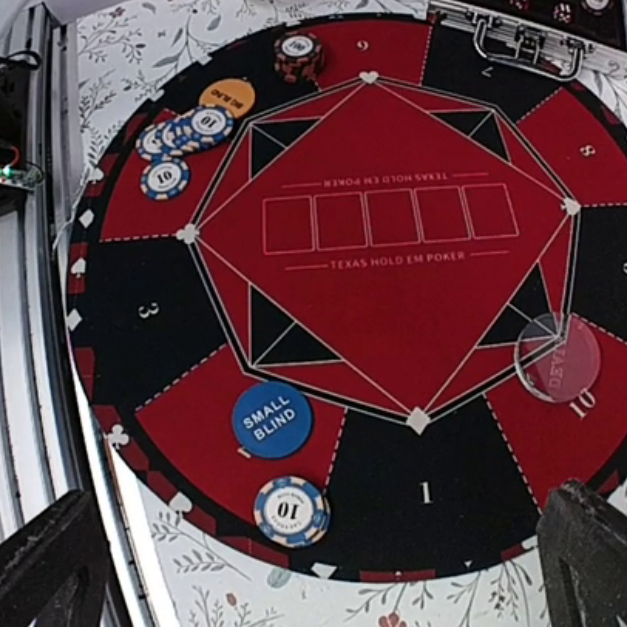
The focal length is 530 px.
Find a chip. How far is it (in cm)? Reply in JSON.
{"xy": [167, 175], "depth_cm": 39.6}
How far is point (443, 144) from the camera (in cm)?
40.3
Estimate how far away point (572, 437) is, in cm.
29.5
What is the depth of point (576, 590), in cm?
7.8
